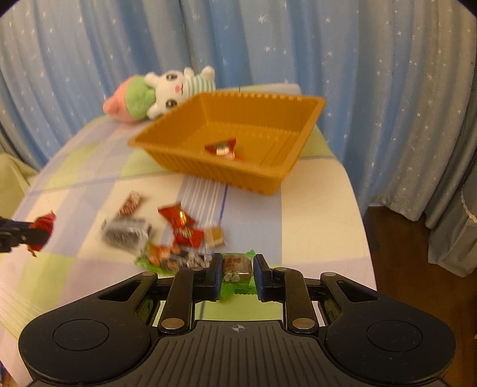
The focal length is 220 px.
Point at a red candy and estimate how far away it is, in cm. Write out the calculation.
Location: (174, 214)
Edge pixels: (168, 222), (182, 210)
Size in the image = √((182 - 168)² + (222 - 210)²) = 18 px
True size ≈ 2.4 cm
Distance from the camera = focal length · true size / size in the image = 220 · 2.4 / 18 = 29.3 cm
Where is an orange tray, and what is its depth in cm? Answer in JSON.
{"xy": [272, 126], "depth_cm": 39.4}
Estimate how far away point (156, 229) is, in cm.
28.4
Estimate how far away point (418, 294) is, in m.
0.77
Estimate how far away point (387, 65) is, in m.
0.48
